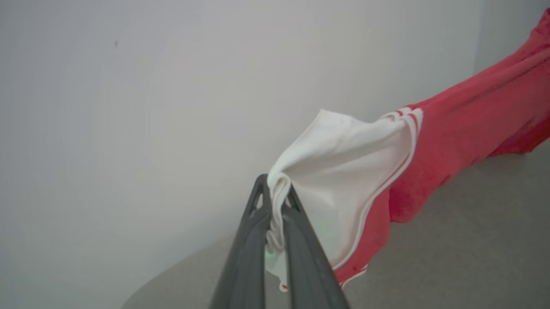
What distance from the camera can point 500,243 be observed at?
0.693 feet

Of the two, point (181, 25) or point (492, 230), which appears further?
point (181, 25)

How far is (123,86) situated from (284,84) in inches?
10.73

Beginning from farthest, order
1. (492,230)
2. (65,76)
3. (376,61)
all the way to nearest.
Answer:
(376,61)
(65,76)
(492,230)

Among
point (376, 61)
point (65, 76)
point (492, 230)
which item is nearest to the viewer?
point (492, 230)

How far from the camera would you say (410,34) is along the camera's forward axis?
42.1 centimetres

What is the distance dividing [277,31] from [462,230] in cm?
38.3

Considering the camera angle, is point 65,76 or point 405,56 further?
point 405,56

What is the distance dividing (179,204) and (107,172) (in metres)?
0.15

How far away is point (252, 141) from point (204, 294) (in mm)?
276

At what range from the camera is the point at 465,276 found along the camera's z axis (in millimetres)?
204

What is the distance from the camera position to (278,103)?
1.380 feet

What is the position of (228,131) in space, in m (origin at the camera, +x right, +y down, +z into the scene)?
(-0.092, -0.028, 0.421)

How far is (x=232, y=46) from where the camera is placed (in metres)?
0.35

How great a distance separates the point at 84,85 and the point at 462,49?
2.476 ft

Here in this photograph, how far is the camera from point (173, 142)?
0.41 metres

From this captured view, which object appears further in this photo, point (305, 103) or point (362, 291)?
point (305, 103)

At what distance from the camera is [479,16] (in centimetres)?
43.9

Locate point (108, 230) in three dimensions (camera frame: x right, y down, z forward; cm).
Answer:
(-37.3, 19.3, 45.9)

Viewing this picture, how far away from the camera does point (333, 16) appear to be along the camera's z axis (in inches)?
14.51

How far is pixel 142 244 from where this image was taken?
1.628ft

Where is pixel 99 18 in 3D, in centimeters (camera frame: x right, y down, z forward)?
(-24.9, -18.0, 28.7)

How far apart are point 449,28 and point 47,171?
84.8 cm
